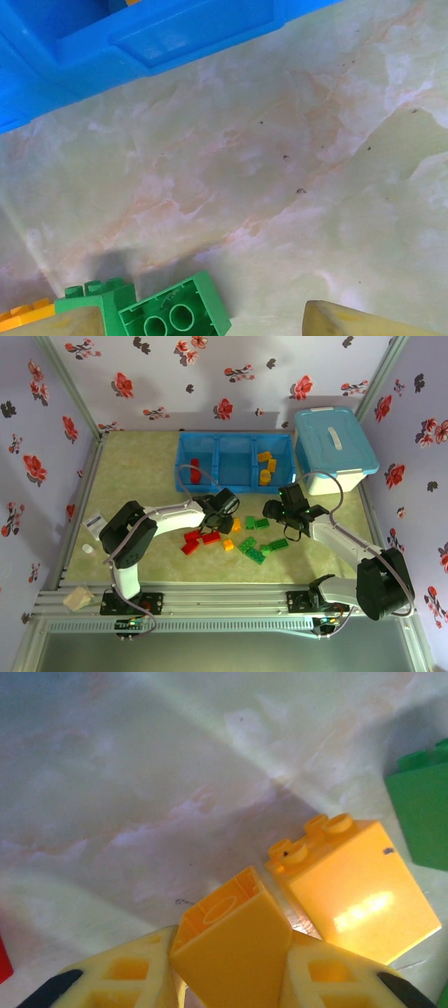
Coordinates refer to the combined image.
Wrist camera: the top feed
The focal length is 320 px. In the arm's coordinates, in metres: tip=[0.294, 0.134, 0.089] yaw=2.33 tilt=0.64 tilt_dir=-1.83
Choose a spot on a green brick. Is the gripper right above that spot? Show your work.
Green brick: at (175, 320)
Spot straight below the gripper: (256, 278)
Error right in the image ≈ -0.037 m
Error up in the image ≈ -0.019 m
Image right, in the arm's axes = (cos(yaw), sin(yaw)) = (cos(2.33), sin(2.33)) = (-0.688, 0.725)
Image up, in the arm's axes = (-sin(yaw), cos(yaw)) = (-0.725, -0.688)
Move = error right × image right + error up × image up = -0.037 × (-0.688, 0.725) + (-0.019) × (-0.725, -0.688) = (0.039, -0.014) m
Target = tip + move = (0.294, 0.134) + (0.039, -0.014) = (0.333, 0.120) m
Distance to move = √(0.039² + (-0.014)²) = 0.041 m
Lined up (within 0.02 m)? 0.041 ≥ 0.02, so no
